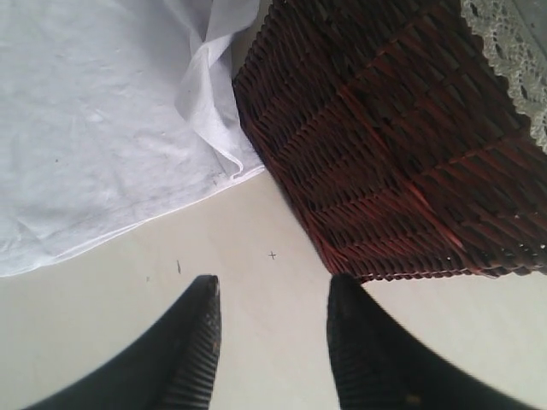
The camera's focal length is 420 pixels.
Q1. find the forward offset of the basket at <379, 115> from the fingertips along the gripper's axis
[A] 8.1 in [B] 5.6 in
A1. [A]

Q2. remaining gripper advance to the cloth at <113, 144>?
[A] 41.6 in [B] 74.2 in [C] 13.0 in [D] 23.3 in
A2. [C]

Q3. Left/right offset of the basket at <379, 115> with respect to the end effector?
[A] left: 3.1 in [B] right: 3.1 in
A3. [B]

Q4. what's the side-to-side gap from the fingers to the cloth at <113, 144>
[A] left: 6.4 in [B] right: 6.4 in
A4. [A]

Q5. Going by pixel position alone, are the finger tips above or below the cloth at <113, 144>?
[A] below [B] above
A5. [A]

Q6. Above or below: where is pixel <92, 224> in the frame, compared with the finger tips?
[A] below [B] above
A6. [B]

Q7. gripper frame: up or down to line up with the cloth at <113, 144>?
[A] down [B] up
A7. [A]

